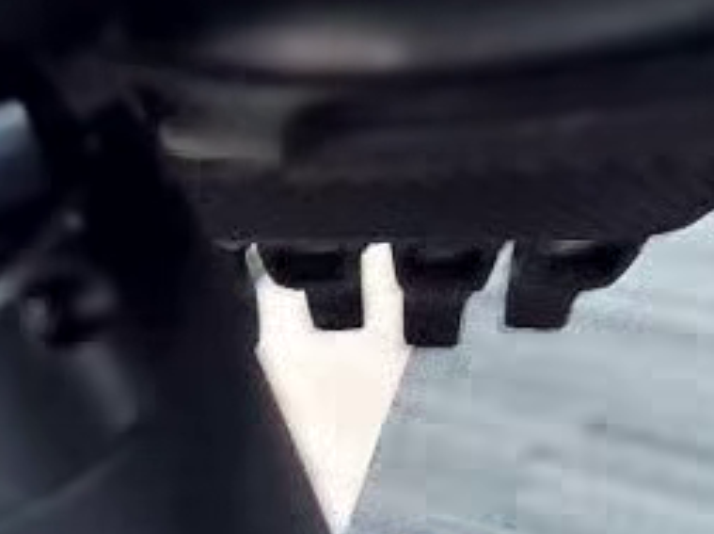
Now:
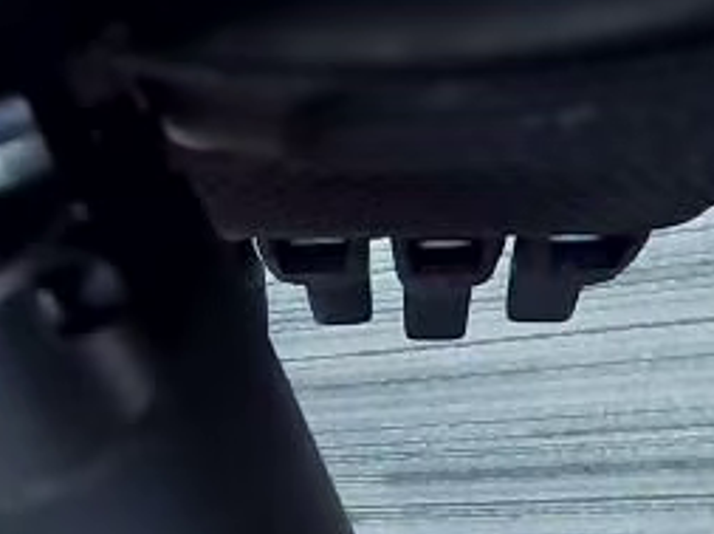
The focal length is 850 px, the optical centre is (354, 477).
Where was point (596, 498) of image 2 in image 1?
out of view
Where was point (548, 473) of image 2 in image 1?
out of view
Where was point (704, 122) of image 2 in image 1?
on the gripper
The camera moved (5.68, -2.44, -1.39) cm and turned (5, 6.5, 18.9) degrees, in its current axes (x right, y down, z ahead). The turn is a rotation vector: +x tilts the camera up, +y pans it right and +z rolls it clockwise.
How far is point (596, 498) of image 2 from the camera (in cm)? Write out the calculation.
In image 1: out of view, so can't triangulate
Depth ≈ 58.8 cm
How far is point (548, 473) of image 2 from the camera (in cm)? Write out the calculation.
In image 1: out of view, so can't triangulate
Depth ≈ 60.0 cm
